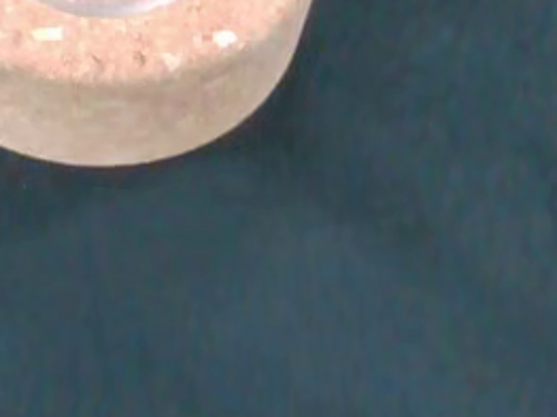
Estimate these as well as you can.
Relative to the camera, point (343,26) sits at a depth of 24.9 cm.
The camera's distance to point (466,39) comes out to 25.3 cm.
The distance between the lens and point (66,384) is 20.9 cm.
The camera's distance to point (343,90) comes out to 24.2 cm.
The z-distance from the camera to point (94,277) is 21.7 cm.
The real-world distance between point (66,384) and point (466,39) is approximately 10.3 cm.
The camera's distance to point (449,379) comes out to 22.1 cm.
